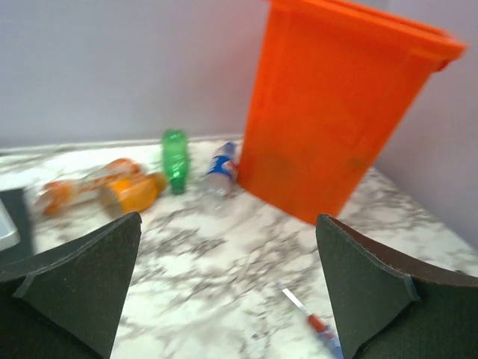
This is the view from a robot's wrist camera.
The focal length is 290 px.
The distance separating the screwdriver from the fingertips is 356 mm.
